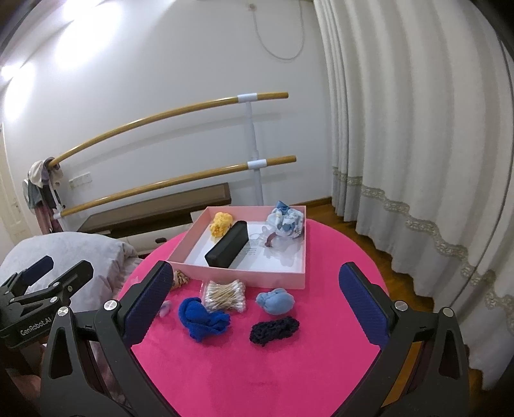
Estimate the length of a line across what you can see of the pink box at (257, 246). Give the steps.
True size ≈ 28.9 cm
Endpoints: (179, 242), (306, 249)
Size in pixels = √((306 − 179)² + (249 − 242)²) = 127 px
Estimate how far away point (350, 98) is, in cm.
109.1
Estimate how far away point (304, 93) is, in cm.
141.9
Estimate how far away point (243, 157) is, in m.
1.577
